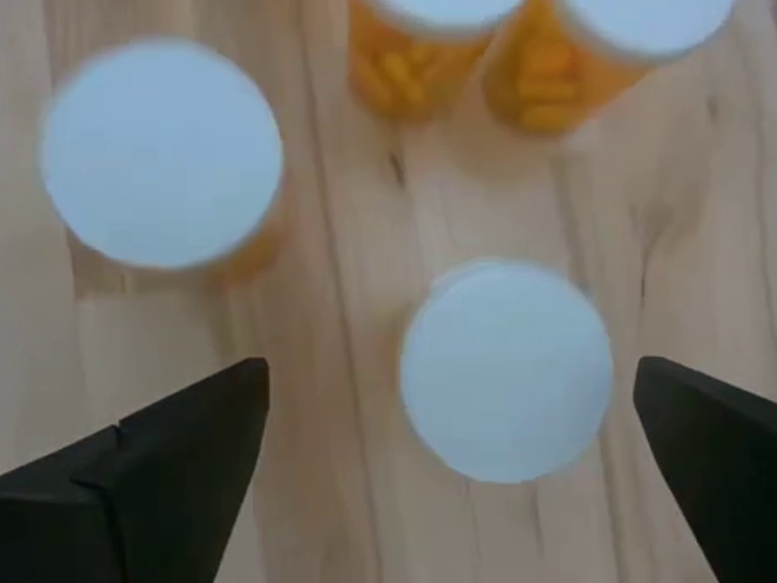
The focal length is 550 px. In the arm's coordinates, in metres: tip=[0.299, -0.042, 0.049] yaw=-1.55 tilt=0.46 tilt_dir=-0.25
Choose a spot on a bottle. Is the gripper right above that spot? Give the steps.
Bottle: at (598, 29)
Going straight down, the gripper lands at: (453, 376)
Gap right in the picture ≈ 0.034 m
Gap up in the picture ≈ 0.075 m
Picture right, in the arm's axes = (cos(yaw), sin(yaw)) = (cos(-1.55), sin(-1.55)) = (0.021, -1.000)
Picture up, in the arm's axes = (-sin(yaw), cos(yaw)) = (1.000, 0.021)
Move = gap right × picture right + gap up × picture up = 0.034 × (0.021, -1.000) + 0.075 × (1.000, 0.021) = (0.076, -0.032) m
Target = tip + move = (0.299, -0.042) + (0.076, -0.032) = (0.375, -0.074) m
Length of the move = √(0.076² + (-0.032)²) = 0.082 m
Lined up (within 0.02 m)? 0.082 ≥ 0.02, so no
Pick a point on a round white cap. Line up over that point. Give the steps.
Round white cap: at (652, 19)
Going straight down, the gripper lands at: (453, 376)
Gap right in the picture ≈ 0.045 m
Gap up in the picture ≈ 0.078 m
Picture right, in the arm's axes = (cos(yaw), sin(yaw)) = (cos(-1.55), sin(-1.55)) = (0.021, -1.000)
Picture up, in the arm's axes = (-sin(yaw), cos(yaw)) = (1.000, 0.021)
Move = gap right × picture right + gap up × picture up = 0.045 × (0.021, -1.000) + 0.078 × (1.000, 0.021) = (0.079, -0.043) m
Target = tip + move = (0.299, -0.042) + (0.079, -0.043) = (0.378, -0.085) m
Length of the move = √(0.079² + (-0.043)²) = 0.090 m
Lined up to begin with (within 0.02 m)? 0.090 ≥ 0.02, so no
